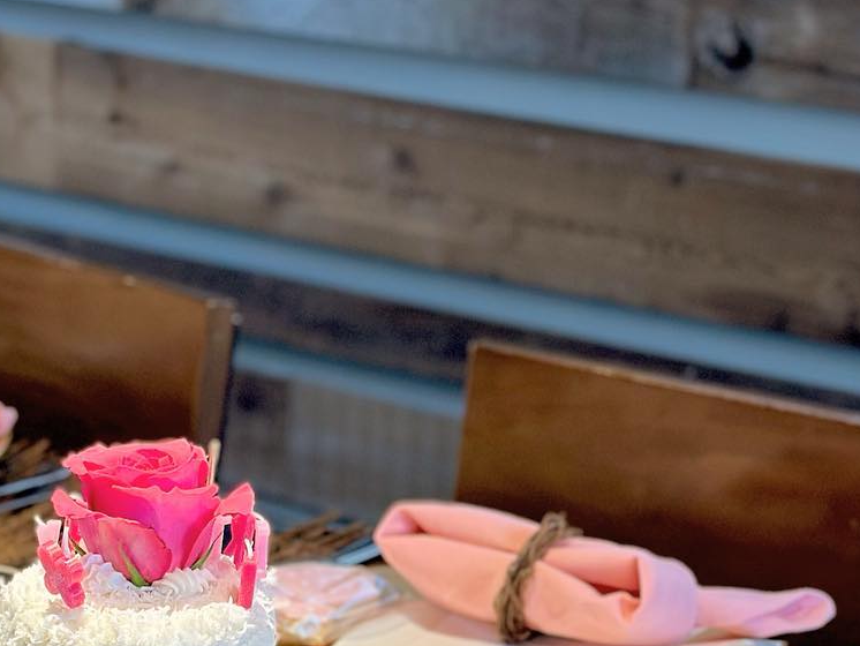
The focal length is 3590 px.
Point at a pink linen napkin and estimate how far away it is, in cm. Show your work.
Pixel: (579, 583)
Opposite edges: (375, 536), (823, 624)
Span in the image = sqrt((823 - 375)**2 + (624 - 536)**2) = 457 px
Real span ~ 22.8 cm
Depth = focal length * real span / span in the image = 3590 * 22.8 / 457 = 179.1 cm
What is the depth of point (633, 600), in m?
1.779
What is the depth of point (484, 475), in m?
2.080
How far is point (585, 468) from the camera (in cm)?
202.7
